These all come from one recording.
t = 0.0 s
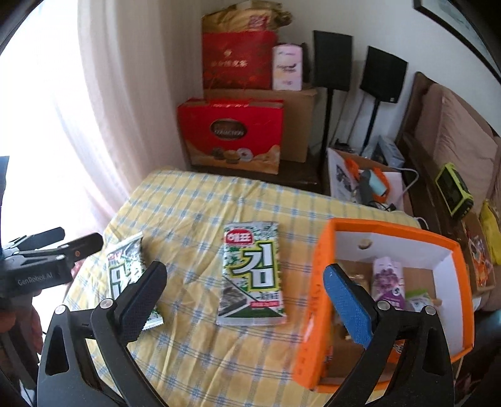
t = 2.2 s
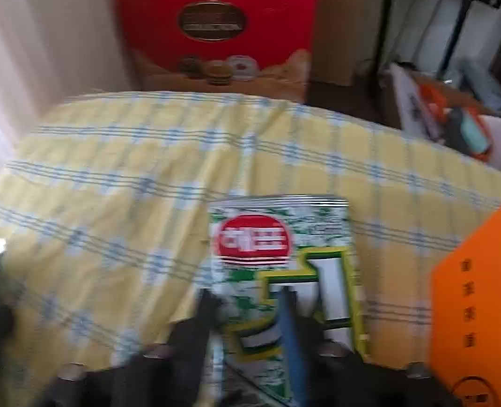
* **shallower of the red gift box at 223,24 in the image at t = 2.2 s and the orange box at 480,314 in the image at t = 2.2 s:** orange box
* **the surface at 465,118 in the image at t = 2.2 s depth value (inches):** 17
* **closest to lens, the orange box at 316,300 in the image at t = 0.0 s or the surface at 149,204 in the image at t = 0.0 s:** orange box at 316,300 in the image at t = 0.0 s
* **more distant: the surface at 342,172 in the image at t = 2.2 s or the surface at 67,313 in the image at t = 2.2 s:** surface at 342,172 in the image at t = 2.2 s
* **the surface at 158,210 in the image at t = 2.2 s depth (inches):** 6
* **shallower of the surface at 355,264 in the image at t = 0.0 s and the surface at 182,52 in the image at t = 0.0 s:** surface at 355,264 in the image at t = 0.0 s
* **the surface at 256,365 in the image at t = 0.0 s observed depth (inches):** 6
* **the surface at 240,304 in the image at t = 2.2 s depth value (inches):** 5
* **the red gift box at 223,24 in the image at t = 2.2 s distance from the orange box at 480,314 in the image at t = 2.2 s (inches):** 19
